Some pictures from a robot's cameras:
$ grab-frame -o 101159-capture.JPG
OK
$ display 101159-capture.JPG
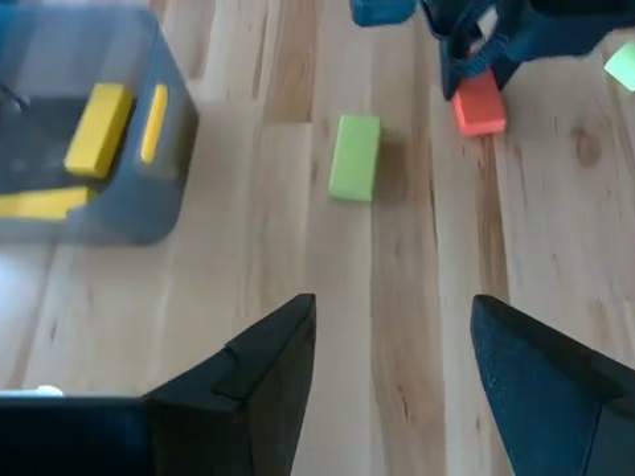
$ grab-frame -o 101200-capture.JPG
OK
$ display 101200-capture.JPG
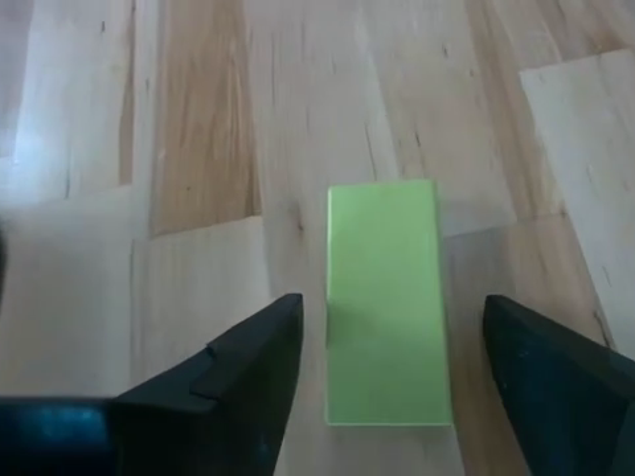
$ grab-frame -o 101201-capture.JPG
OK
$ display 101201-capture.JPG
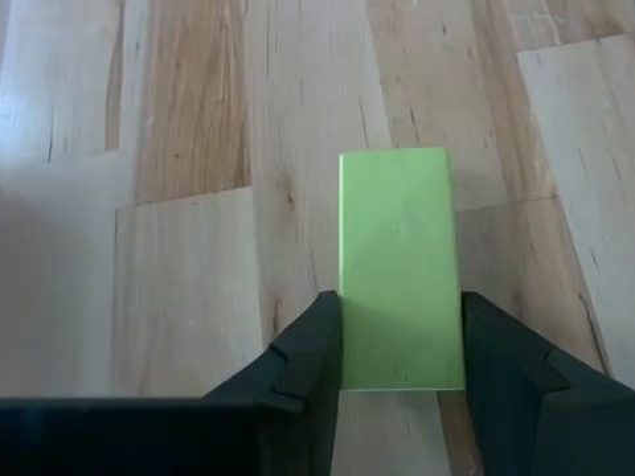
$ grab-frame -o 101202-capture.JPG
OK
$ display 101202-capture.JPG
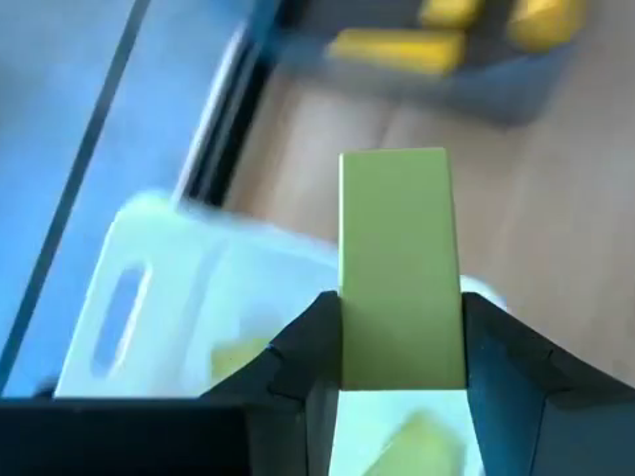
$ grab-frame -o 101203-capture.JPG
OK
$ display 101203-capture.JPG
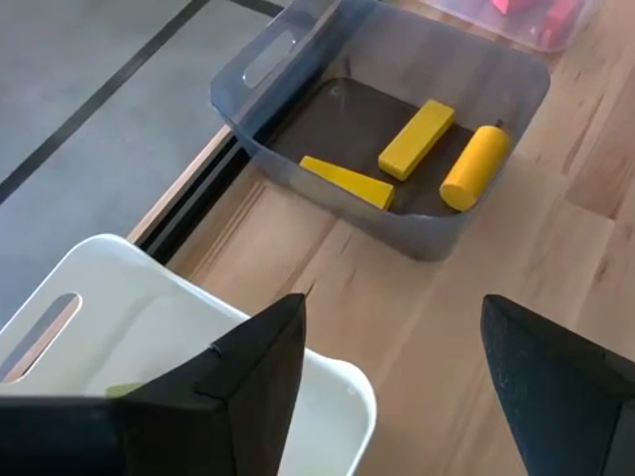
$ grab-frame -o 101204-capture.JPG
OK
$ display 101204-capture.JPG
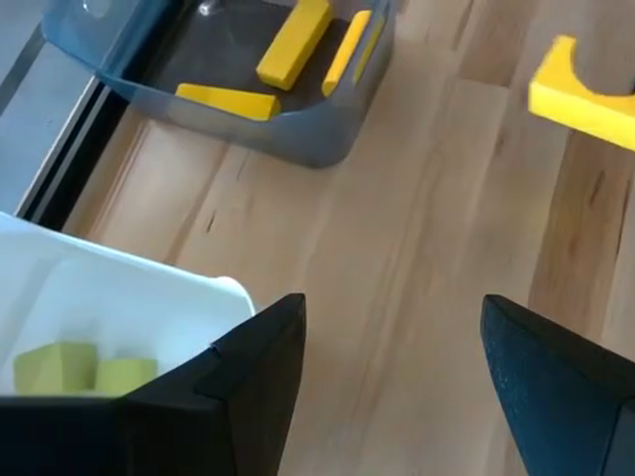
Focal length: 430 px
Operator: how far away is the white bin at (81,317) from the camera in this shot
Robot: 0.296 meters
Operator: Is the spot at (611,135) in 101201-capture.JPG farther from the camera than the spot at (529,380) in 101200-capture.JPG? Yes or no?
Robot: Yes
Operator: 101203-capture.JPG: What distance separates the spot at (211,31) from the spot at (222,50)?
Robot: 0.148 meters
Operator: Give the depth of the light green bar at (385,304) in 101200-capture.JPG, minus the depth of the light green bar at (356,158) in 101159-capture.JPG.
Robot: -0.191 meters
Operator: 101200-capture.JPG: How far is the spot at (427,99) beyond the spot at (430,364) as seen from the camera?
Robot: 0.036 meters
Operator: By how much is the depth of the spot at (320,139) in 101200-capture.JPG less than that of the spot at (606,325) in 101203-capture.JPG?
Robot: 0.118 meters
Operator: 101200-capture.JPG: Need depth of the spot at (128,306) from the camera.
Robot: 0.133 meters
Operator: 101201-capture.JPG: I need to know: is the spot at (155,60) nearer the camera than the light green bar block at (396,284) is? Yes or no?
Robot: No
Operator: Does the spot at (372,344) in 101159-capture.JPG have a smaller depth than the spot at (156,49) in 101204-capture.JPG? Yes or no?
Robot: Yes
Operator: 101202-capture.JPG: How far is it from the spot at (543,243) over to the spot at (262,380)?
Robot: 0.193 meters
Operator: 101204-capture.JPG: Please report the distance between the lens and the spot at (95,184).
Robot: 0.331 meters
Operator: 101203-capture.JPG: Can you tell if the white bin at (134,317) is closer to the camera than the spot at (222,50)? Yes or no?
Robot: Yes
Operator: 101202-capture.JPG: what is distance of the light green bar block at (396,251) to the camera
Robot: 0.105 meters
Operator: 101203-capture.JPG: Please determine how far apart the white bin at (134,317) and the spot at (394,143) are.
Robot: 0.226 meters
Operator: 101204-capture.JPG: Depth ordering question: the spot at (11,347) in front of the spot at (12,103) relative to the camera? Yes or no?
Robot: Yes
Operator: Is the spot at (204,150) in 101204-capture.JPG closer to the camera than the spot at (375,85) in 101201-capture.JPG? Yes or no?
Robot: No
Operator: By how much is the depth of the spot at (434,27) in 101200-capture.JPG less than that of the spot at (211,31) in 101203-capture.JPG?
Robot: 1.680 meters
